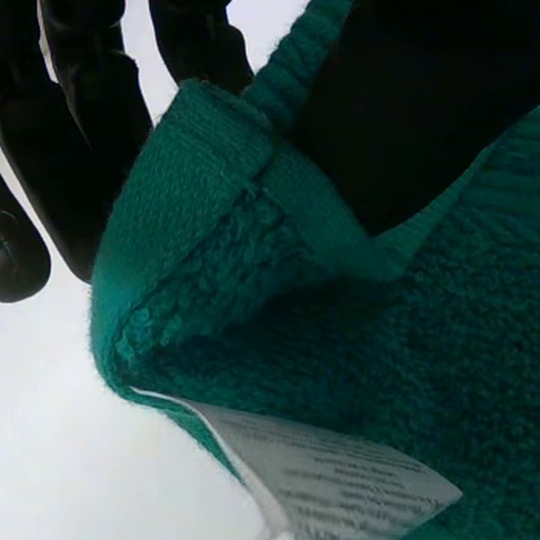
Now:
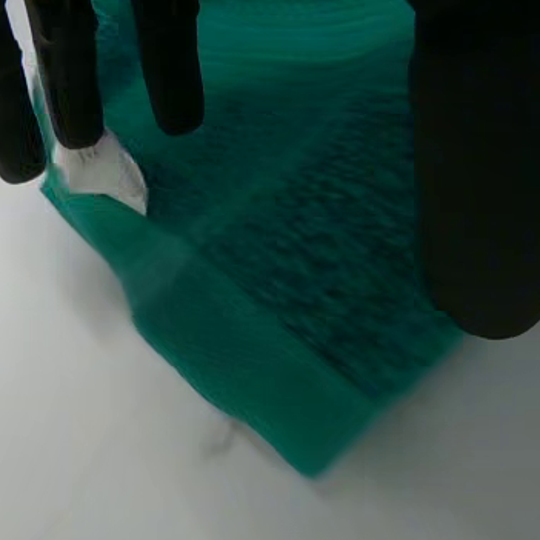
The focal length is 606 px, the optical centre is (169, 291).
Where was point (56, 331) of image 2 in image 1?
[159, 495]
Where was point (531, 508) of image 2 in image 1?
out of view
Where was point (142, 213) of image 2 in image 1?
moved
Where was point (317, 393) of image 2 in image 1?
out of view
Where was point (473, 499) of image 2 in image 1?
out of view
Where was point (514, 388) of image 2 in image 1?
out of view
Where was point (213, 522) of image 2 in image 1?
out of view
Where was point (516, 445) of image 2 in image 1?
out of view
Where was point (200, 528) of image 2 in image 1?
out of view
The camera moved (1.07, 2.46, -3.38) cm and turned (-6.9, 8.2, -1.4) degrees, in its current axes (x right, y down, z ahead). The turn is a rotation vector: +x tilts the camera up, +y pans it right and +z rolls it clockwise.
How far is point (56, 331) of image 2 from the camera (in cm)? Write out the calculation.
Match in image 1: (159, 495)
Lens distortion: small
Corrected for the turn = (159, 495) rotated by (6.9, -8.2, 1.4) degrees = (69, 417)
Disparity in y = 417 − 331 = 86 px
Pixels from centre = 417 − 291 = 126 px
Depth = (focal length × move down − pixels from centre × move ahead) ÷ disparity = (606 × 2.46 − 126 × (-3.38)) ÷ 86 = (1490.76 − (-425.88)) ÷ 86 = 1916.64 ÷ 86 = 22.3 cm
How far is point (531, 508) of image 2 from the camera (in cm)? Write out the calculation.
Match in image 1: out of view, so can't triangulate
Estimated depth ≈ 10.9 cm
